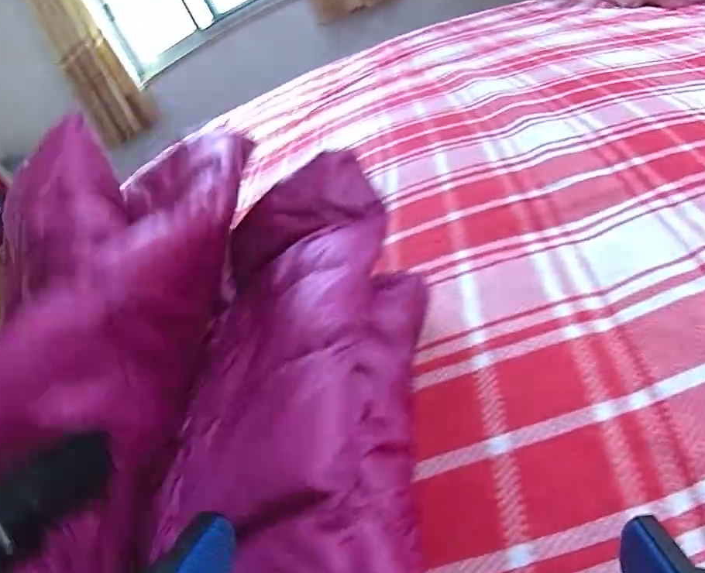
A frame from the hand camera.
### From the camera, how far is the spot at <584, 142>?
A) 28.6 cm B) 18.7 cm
A)

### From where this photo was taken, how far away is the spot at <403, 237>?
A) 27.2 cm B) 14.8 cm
A)

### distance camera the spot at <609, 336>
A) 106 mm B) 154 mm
B)

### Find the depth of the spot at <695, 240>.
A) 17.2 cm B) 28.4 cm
A)

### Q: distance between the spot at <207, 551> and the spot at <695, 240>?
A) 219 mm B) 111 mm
A)

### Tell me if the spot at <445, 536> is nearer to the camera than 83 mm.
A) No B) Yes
A)

